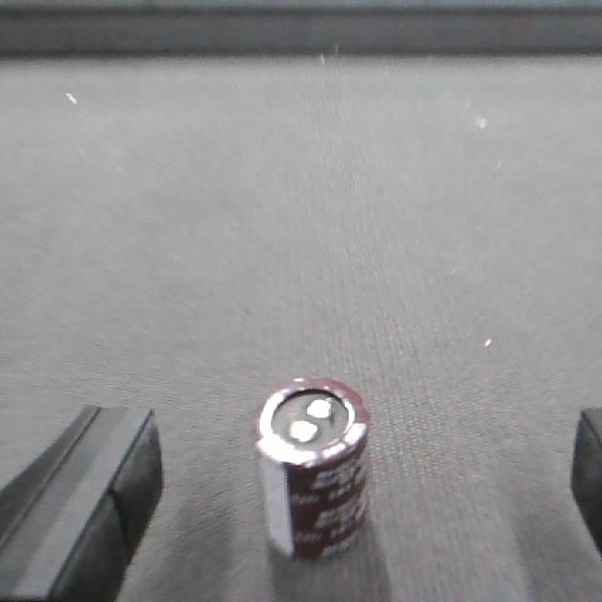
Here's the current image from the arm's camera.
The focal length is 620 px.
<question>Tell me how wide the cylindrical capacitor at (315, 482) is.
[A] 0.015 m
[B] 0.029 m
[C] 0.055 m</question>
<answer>B</answer>
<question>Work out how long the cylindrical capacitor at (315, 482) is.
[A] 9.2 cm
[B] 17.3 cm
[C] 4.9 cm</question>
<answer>C</answer>
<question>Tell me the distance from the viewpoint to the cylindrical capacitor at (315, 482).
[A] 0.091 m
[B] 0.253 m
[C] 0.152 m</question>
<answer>C</answer>
